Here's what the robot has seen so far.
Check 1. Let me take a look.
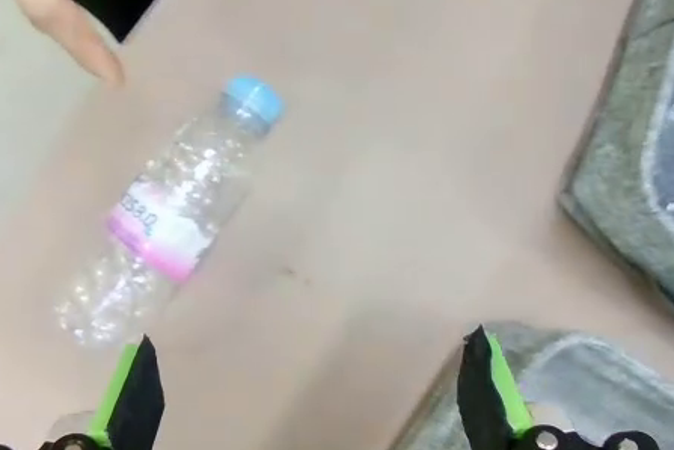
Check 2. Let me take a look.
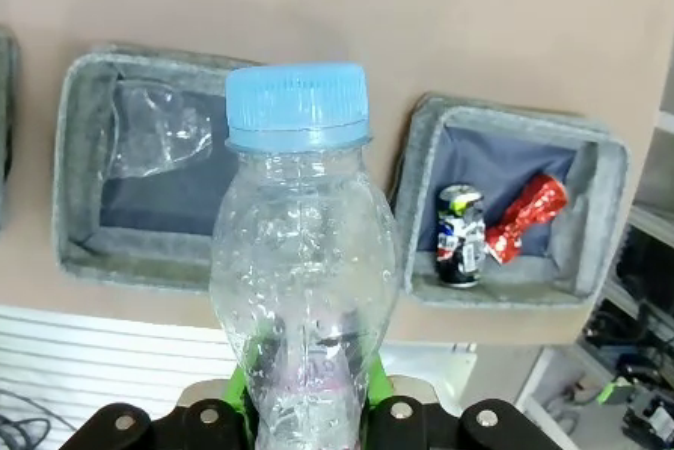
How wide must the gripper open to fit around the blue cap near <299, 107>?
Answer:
1.6cm
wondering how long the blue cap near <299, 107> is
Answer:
2.9cm
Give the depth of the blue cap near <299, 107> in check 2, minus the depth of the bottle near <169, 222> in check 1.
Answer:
-16.9cm
